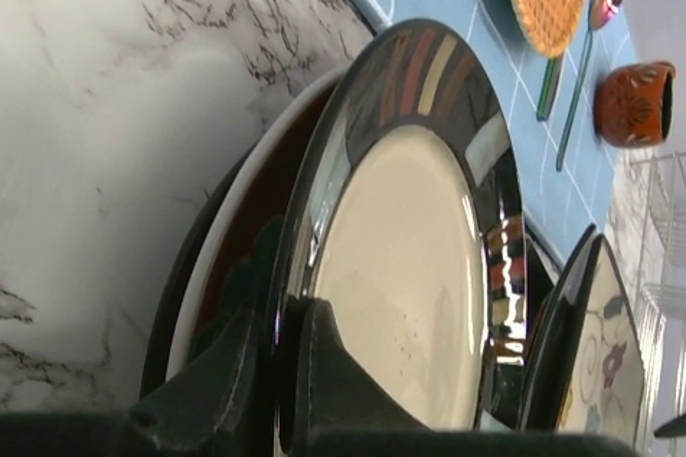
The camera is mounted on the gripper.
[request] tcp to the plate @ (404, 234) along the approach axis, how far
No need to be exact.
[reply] 6 cm
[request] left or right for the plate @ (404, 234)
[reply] right
